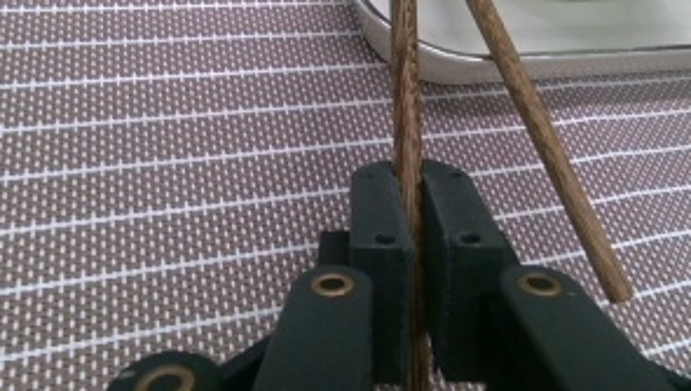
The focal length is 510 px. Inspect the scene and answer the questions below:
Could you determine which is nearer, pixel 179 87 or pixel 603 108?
pixel 179 87

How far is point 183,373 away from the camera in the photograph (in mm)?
59

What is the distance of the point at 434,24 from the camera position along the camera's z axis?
0.151 metres

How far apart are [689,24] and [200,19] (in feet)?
0.546

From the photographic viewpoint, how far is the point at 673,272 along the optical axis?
12.8 cm

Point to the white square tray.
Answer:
(582, 40)

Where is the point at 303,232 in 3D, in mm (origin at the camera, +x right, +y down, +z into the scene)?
(-9, 8, 115)

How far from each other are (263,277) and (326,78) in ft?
0.190

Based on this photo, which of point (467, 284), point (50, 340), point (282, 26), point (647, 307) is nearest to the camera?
point (467, 284)

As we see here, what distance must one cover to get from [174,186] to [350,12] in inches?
2.97

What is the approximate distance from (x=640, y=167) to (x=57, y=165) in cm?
15.1

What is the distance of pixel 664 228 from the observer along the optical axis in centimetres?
13.4

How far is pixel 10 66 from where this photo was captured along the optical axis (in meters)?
0.122

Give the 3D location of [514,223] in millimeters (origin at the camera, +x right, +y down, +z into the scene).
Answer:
(42, 7, 126)

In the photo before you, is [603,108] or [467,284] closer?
[467,284]

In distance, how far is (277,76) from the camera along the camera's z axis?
0.134 meters

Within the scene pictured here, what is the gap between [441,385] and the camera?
0.302 ft

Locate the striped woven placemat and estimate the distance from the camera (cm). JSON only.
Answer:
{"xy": [92, 129], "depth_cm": 11.8}

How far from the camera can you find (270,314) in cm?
10.6
